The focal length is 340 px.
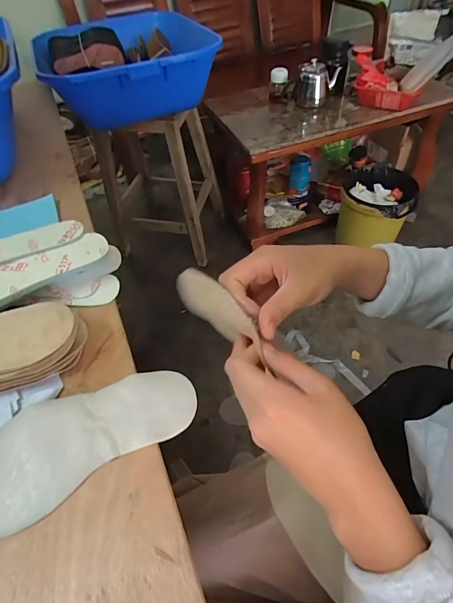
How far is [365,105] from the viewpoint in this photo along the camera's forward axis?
1155 mm

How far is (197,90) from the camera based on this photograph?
3.236ft

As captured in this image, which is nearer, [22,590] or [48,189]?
[22,590]

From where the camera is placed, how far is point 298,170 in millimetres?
1288

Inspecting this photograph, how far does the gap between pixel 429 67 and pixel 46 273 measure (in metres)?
1.195

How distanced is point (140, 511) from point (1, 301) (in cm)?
27.8

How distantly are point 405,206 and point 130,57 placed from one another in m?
1.094

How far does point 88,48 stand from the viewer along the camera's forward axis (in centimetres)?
107.5

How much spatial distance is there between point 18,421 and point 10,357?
0.208 feet

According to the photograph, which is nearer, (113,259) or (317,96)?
(113,259)

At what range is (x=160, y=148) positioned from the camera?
1739 mm

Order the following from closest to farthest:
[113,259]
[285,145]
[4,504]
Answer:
[4,504] → [113,259] → [285,145]

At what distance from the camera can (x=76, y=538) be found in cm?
27.6

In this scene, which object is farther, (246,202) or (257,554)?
(246,202)

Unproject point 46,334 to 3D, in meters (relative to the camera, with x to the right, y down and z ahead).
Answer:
(-0.187, 0.034, 0.353)

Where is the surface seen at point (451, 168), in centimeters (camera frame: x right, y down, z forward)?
(103.2, -61.1, 153.6)

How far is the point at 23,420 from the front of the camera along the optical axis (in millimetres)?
331

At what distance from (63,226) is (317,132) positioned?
97.3 cm

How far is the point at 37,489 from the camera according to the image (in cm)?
29.8

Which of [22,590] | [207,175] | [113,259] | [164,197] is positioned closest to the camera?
[22,590]

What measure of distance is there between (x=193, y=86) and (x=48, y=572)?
42.87 inches

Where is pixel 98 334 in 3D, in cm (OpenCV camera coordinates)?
(-15.4, 3.9, 40.6)

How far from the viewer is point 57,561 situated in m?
0.267
